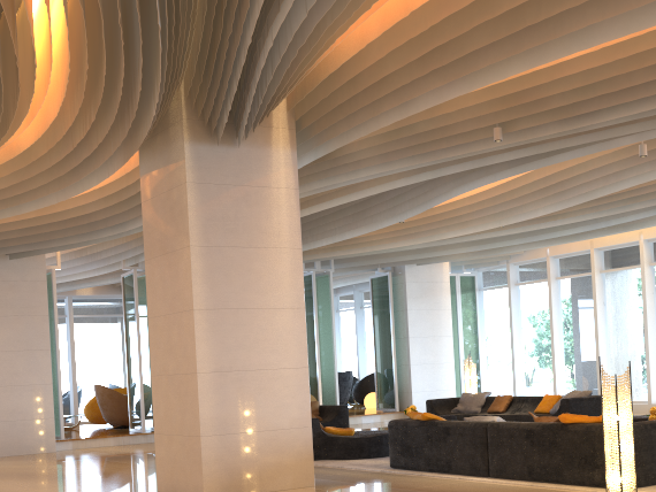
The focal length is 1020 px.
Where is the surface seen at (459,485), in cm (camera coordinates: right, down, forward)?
(129, 235, 978)

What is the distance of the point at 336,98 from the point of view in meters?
10.1

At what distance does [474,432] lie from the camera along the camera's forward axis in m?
10.4

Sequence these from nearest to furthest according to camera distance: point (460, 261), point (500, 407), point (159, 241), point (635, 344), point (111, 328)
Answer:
point (159, 241), point (500, 407), point (635, 344), point (460, 261), point (111, 328)

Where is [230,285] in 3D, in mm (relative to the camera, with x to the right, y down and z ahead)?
(-970, 405, 10361)

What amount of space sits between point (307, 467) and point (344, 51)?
166 inches

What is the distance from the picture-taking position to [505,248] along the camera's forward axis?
2130cm

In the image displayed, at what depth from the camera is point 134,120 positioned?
34.8 feet

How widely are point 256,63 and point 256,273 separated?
2867mm

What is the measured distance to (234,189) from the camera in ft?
34.5

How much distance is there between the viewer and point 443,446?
1081 cm

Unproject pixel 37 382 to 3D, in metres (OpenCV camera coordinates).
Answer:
(-5.25, 2.48, 18.75)

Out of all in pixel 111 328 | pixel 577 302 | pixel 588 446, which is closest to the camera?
pixel 588 446

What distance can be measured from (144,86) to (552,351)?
48.0 ft

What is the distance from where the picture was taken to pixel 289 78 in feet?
30.0

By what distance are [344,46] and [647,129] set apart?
340 centimetres

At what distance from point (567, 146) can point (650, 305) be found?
10.0 meters

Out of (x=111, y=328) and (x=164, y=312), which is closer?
(x=164, y=312)

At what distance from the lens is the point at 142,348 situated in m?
21.0

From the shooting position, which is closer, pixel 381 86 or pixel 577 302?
pixel 381 86

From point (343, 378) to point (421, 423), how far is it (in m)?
14.7

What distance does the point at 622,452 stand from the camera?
7969 mm

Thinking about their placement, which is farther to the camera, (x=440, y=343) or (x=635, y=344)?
(x=440, y=343)
